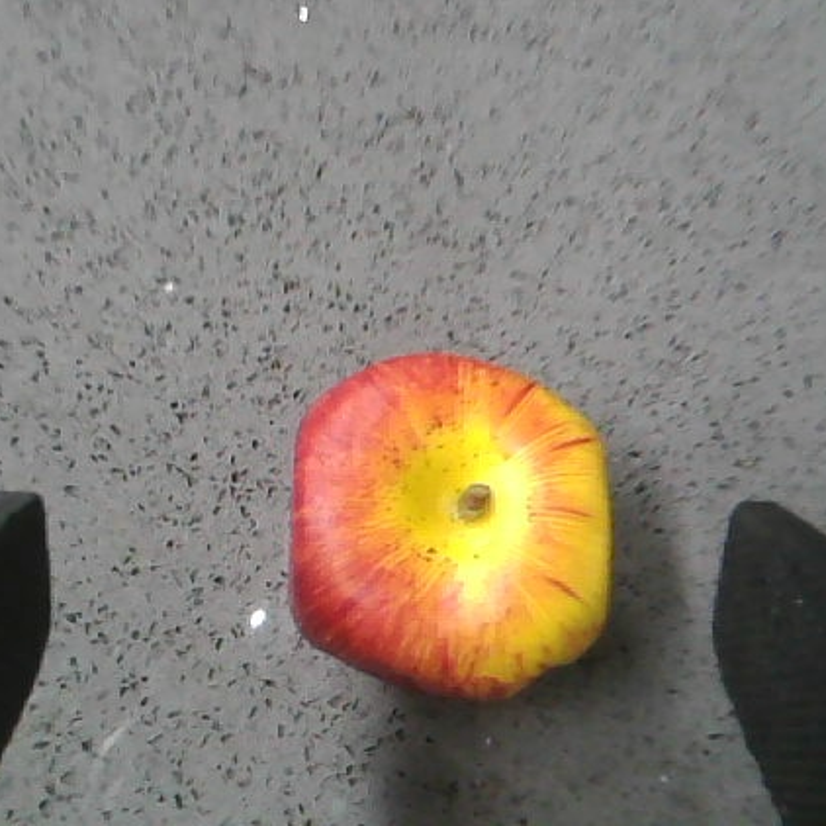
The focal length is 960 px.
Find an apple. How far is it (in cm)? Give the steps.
Position in the image: (455, 517)
Endpoints: (452, 355), (452, 695)
Size in the image = 695 - 355 = 340 px
Physical size ≈ 6.2 cm
Distance = focal length · physical size / size in the image = 960 · 6.2 / 340 = 17.5 cm
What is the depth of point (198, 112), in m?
0.276
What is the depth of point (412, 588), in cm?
16.9
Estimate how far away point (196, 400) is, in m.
0.242
